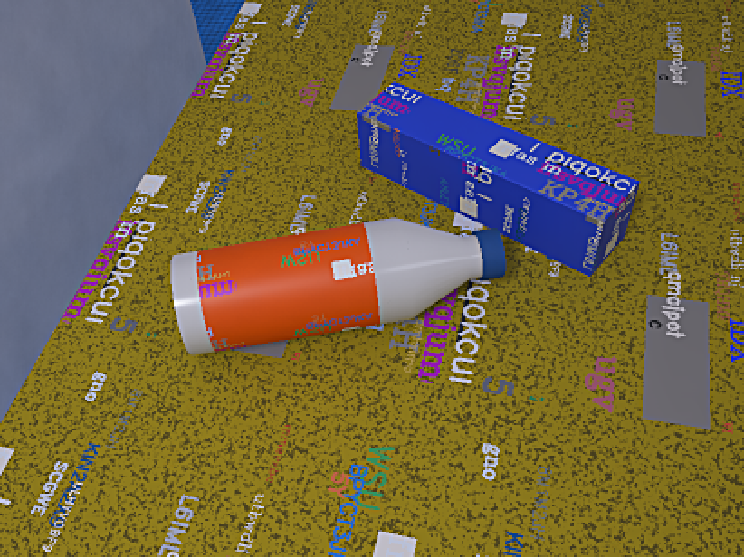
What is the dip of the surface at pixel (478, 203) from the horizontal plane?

90 deg

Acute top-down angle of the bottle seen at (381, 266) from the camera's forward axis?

84 deg

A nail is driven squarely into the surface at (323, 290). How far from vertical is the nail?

50 deg

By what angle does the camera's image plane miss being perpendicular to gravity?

41 deg

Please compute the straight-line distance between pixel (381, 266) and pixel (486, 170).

106 mm

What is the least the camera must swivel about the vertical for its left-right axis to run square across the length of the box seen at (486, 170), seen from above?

47 deg

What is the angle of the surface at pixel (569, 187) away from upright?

90 deg

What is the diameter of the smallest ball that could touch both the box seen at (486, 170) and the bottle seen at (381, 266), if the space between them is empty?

29 mm

